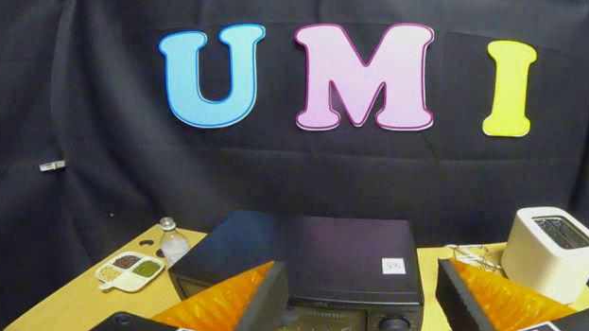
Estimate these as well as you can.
How far does the camera sit from the small white sticker at 393,266 in inches? Answer: 14.4 inches
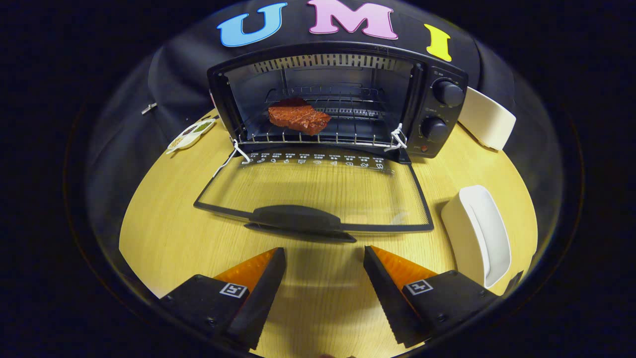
How far does the camera sit from the black toaster oven at 437,99 in inches? Answer: 5.1 inches
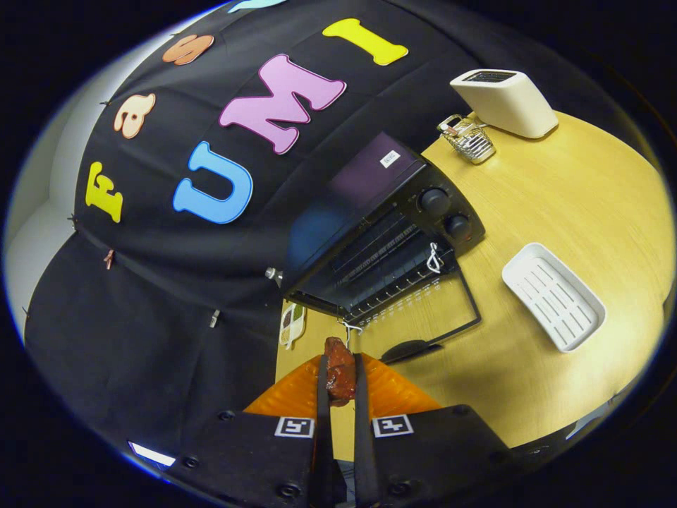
How far does the camera sit from the spot at 277,416 in inches? Answer: 2.5 inches
